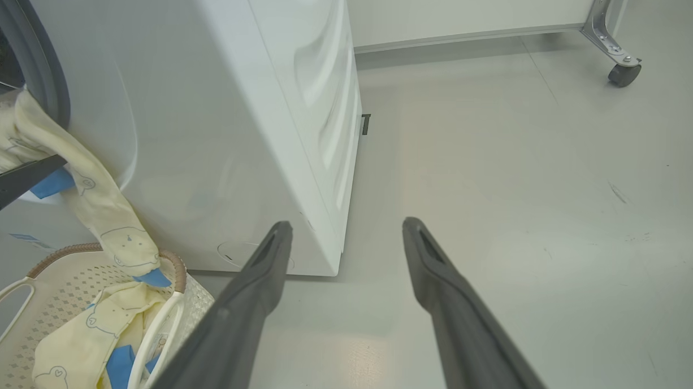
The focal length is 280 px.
Q: Can you tell me whether the white washing machine seen at column 212, row 130 or the spot at column 220, row 205 is closer to the camera?
A: The white washing machine seen at column 212, row 130
Q: Which one is less deep in the scene, the spot at column 460, row 110 or the spot at column 152, row 327?
A: The spot at column 152, row 327
Q: Now determine: the spot at column 362, row 304 or the spot at column 646, row 88, which is farther from the camera?
A: The spot at column 646, row 88
Q: The spot at column 220, row 205 and the white washing machine seen at column 212, row 130: distance? [inches]
A: 4.4 inches
Q: From this vantage point, how far off is the spot at column 492, row 327? [inches]
A: 2.5 inches
Q: Let me know the depth of the spot at column 159, row 215. [inches]
A: 13.0 inches
